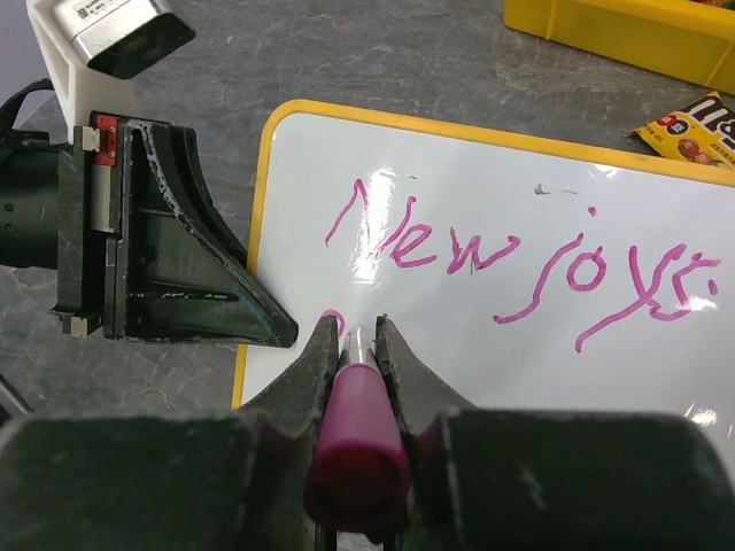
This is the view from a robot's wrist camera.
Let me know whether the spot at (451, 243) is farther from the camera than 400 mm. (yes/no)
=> no
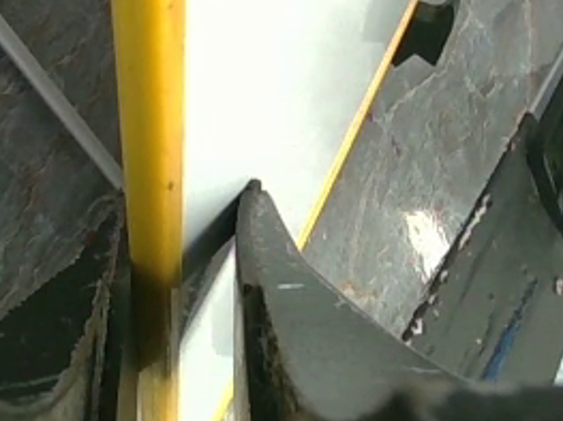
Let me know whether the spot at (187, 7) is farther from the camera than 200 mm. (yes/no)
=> no
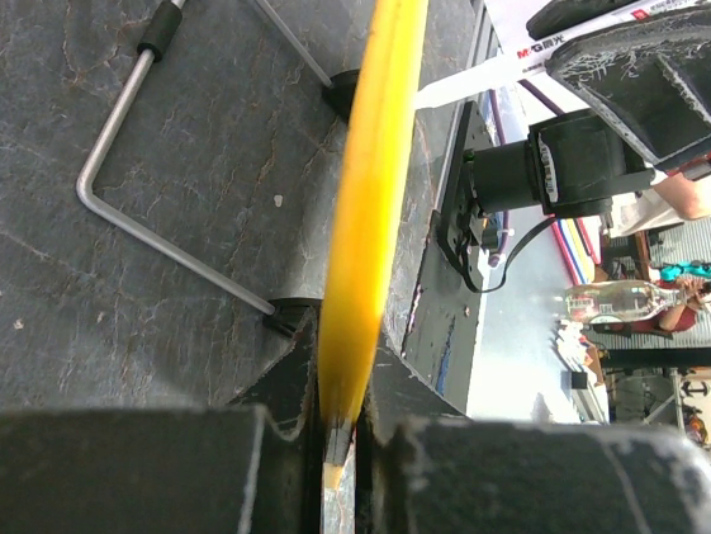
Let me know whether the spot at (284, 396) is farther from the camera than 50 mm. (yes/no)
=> yes
